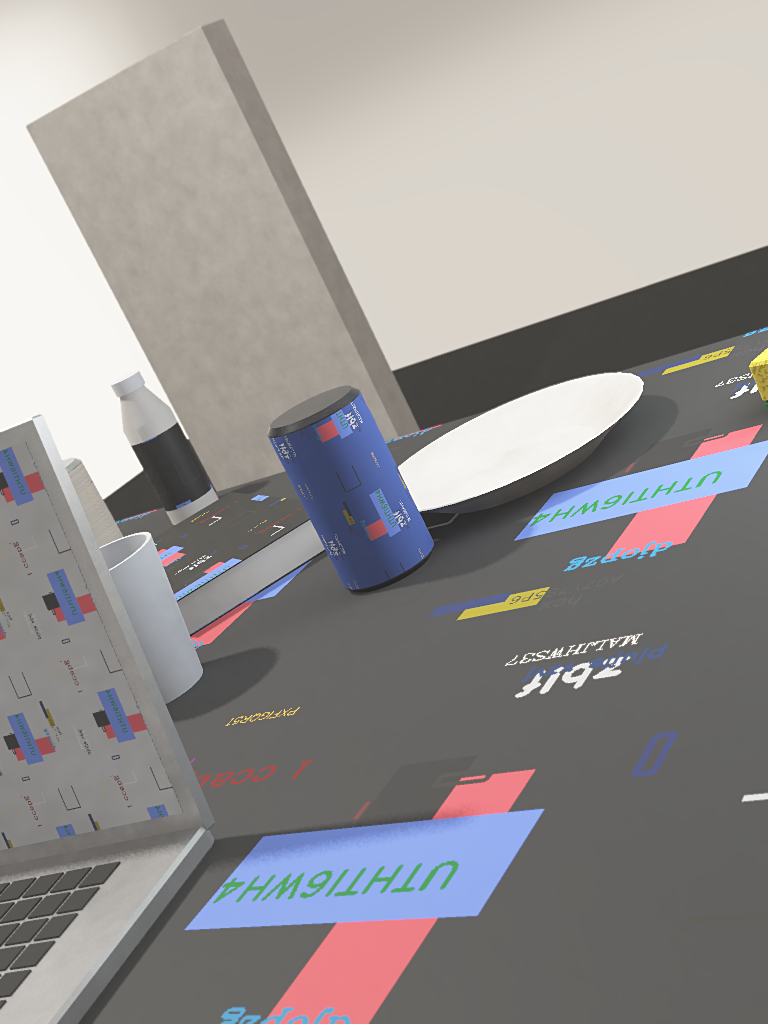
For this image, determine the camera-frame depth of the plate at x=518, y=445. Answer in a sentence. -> In this image, the depth of the plate at x=518, y=445 is roughly 109.8 cm.
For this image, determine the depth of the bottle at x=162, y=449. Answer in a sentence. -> In this image, the depth of the bottle at x=162, y=449 is roughly 136.5 cm.
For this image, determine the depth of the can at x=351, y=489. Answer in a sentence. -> In this image, the depth of the can at x=351, y=489 is roughly 92.7 cm.
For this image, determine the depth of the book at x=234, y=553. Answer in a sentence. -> In this image, the depth of the book at x=234, y=553 is roughly 108.5 cm.
